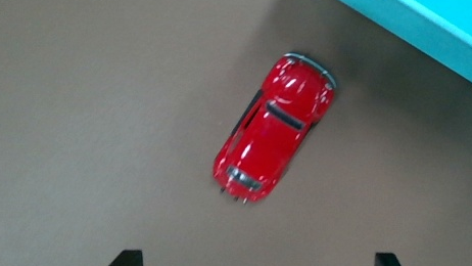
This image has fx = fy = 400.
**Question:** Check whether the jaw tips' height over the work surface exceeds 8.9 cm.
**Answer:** Yes

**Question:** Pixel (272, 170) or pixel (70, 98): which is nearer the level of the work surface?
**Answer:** Pixel (70, 98)

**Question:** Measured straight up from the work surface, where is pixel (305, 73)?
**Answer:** Approx. 1.7 cm

